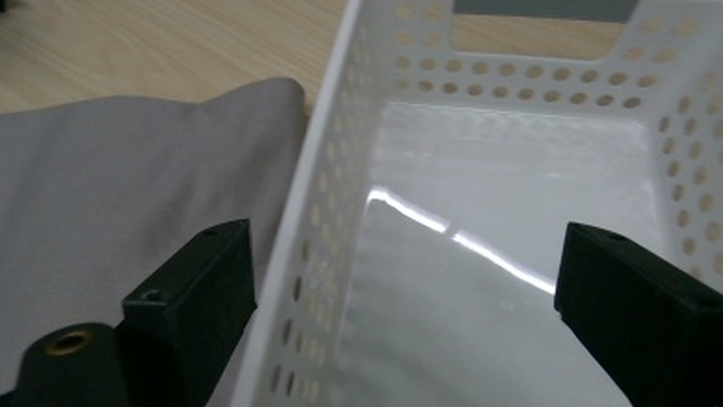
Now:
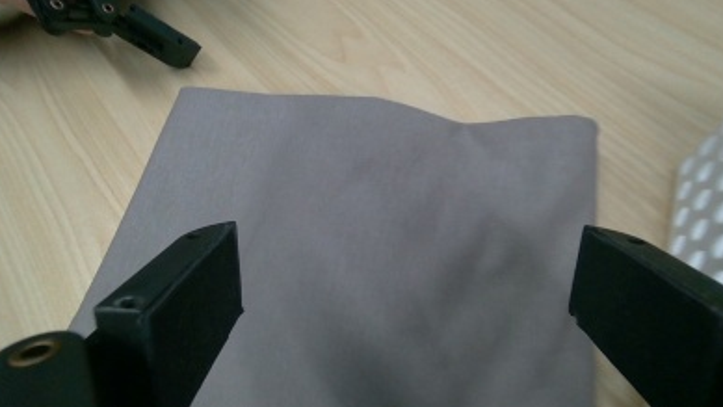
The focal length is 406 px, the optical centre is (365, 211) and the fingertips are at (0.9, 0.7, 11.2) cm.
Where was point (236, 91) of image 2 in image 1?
out of view
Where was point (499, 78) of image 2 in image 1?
[244, 63]
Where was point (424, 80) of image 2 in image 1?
[181, 77]
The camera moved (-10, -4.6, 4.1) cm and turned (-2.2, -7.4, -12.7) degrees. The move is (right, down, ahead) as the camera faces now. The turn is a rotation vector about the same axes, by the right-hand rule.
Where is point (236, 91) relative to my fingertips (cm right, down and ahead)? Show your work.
Match in image 1: out of view, so can't triangulate
Depth by eye ≈ 22.0 cm
Right of the camera = (x − centre x) × depth ÷ focal length = (236 − 365) × 22.0 ÷ 406 = -7.0 cm
Down from the camera = (y − centre y) × depth ÷ focal length = (91 − 211) × 22.0 ÷ 406 = -6.5 cm
From the fingertips = (right, down, depth) − fingertips = (-7.0, -6.5, 22.0) − (0.9, 0.7, 11.2) = (-7.9, -7.2, 10.8) cm
Between the fingers? no
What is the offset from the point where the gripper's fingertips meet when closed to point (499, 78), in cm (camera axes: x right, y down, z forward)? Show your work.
Match in image 1: (244, 63)
Lens distortion: small
Without the rotation = (244, 63) rotated by (2.2, 7.4, 12.7) degrees = (334, 32)
Shift in x = 334 − 499 = -165 px
Pixels from centre = 334 − 365 = -31 px
Depth = (focal length × move right − pixels from centre × move ahead) ÷ shift = (406 × (-10) − (-31) × 4.1) ÷ (-165) = (-4060 − (-127.1)) ÷ (-165) = -3932.9 ÷ (-165) = 23.8 cm
Right of the camera = (x − centre x) × depth ÷ focal length = (499 − 365) × 23.8 ÷ 406 = 7.9 cm
Down from the camera = (y − centre y) × depth ÷ focal length = (78 − 211) × 23.8 ÷ 406 = -7.8 cm
From the fingertips = (right, down, depth) − fingertips = (7.9, -7.8, 23.8) − (0.9, 0.7, 11.2) = (7.0, -8.5, 12.6) cm
Between the fingers? no
